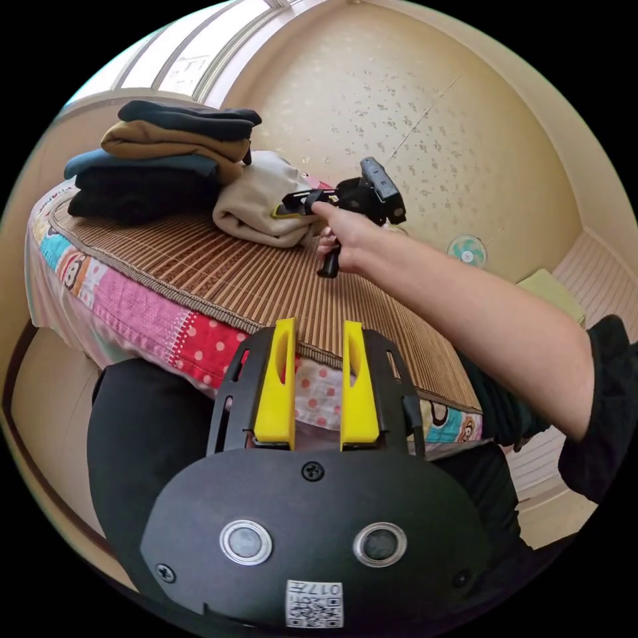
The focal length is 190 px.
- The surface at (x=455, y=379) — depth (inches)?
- 16.5 in
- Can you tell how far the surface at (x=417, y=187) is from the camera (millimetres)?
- 1554 mm
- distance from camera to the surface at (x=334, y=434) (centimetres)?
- 22.5 cm
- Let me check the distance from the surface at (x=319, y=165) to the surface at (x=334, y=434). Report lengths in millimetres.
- 2262 mm
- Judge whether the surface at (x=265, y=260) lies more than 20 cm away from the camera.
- yep
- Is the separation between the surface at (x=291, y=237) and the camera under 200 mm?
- nope
